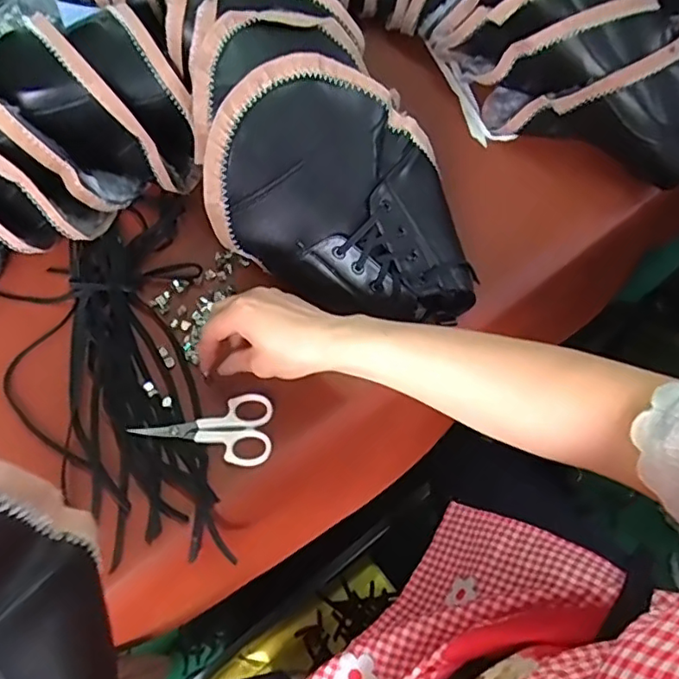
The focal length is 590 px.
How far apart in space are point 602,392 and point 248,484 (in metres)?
0.28

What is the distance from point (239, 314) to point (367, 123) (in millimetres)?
193

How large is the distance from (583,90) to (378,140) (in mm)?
234

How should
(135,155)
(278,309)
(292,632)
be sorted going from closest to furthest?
(278,309)
(135,155)
(292,632)

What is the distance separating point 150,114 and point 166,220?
105 mm

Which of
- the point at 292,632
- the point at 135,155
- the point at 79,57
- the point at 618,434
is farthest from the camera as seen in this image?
the point at 292,632

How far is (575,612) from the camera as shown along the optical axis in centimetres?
49.5

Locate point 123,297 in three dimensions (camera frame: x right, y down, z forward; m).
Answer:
(-0.206, -0.040, 0.565)

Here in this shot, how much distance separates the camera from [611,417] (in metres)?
0.38

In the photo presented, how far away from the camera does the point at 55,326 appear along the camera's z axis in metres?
0.56

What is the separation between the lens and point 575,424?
388mm

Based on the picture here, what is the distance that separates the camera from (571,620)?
48.1cm

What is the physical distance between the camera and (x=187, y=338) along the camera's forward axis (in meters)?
0.55

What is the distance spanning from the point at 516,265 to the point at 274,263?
32.8cm

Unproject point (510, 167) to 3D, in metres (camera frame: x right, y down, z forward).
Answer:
(0.187, -0.188, 0.643)

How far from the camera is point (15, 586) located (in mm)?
272

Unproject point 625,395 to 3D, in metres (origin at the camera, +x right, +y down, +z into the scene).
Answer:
(0.181, 0.035, 0.374)

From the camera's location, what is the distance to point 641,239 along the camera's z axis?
0.84 metres

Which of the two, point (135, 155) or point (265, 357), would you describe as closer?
point (265, 357)

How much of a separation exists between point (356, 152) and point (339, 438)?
0.24m

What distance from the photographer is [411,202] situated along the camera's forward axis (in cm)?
50.9

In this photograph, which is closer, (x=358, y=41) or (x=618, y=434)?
(x=618, y=434)

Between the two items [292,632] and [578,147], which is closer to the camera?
[578,147]
